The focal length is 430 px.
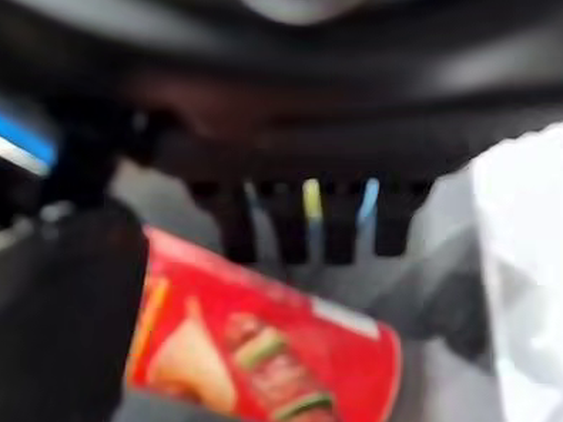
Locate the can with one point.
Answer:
(262, 354)

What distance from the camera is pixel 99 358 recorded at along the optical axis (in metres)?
0.08

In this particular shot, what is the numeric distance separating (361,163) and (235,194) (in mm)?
43

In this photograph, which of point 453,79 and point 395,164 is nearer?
point 453,79

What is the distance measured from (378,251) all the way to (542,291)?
1.98 inches

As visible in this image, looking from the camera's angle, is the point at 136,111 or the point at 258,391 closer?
the point at 136,111

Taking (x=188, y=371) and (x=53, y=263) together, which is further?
(x=188, y=371)

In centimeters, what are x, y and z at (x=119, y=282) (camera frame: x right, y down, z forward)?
(-2.7, 1.3, 7.6)

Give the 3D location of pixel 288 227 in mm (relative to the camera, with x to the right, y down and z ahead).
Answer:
(2, 5, 120)

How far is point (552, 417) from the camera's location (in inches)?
3.83

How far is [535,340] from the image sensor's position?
11.2 centimetres

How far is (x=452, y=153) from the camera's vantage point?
0.07 meters

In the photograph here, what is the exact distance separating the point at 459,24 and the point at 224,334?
0.466ft

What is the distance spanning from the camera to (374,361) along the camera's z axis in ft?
0.56

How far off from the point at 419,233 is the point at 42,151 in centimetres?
17.4

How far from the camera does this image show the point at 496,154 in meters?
0.16

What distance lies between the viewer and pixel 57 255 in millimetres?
64

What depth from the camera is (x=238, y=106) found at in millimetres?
54
